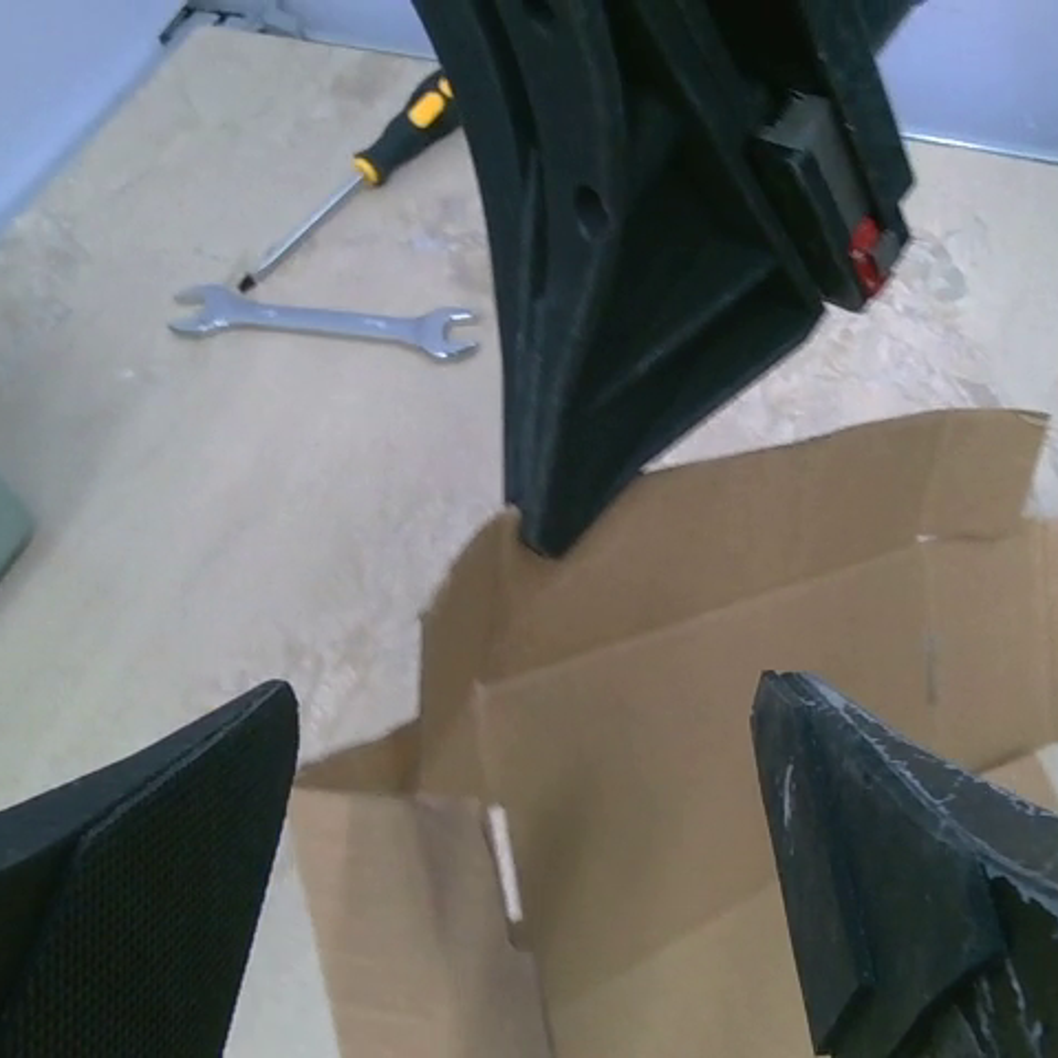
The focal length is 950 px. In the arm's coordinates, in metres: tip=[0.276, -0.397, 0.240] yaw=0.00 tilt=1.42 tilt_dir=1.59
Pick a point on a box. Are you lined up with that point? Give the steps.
Box: at (838, 556)
Going straight down, the gripper lands at: (608, 878)
Offset right in the image ~ 0.072 m
Offset up in the image ~ 0.094 m
Image right, in the arm's axes = (cos(yaw), sin(yaw)) = (cos(0.00), sin(0.00)) = (1.000, 0.000)
Image up, in the arm's axes = (-sin(yaw), cos(yaw)) = (0.000, 1.000)
Move = offset right * image right + offset up * image up = 0.072 * (1.000, 0.000) + 0.094 * (0.000, 1.000) = (0.072, 0.094) m
Goal = tip + move = (0.276, -0.397) + (0.072, 0.094) = (0.348, -0.303) m
Length of the move = sqrt(0.072**2 + 0.094**2) = 0.118 m
Lined up (within 0.02 m)? 0.118 >= 0.02, so no
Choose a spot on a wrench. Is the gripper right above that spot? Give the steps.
Wrench: at (228, 309)
Going straight down, the gripper lands at: (608, 878)
Offset right in the image ~ -0.210 m
Offset up in the image ~ 0.318 m
Image right, in the arm's axes = (cos(yaw), sin(yaw)) = (cos(0.00), sin(0.00)) = (1.000, 0.000)
Image up, in the arm's axes = (-sin(yaw), cos(yaw)) = (0.000, 1.000)
Move = offset right * image right + offset up * image up = -0.210 * (1.000, 0.000) + 0.318 * (0.000, 1.000) = (-0.210, 0.318) m
Goal = tip + move = (0.276, -0.397) + (-0.210, 0.318) = (0.066, -0.079) m
Length of the move = sqrt((-0.210)**2 + 0.318**2) = 0.381 m
Lined up (within 0.02 m)? 0.381 >= 0.02, so no
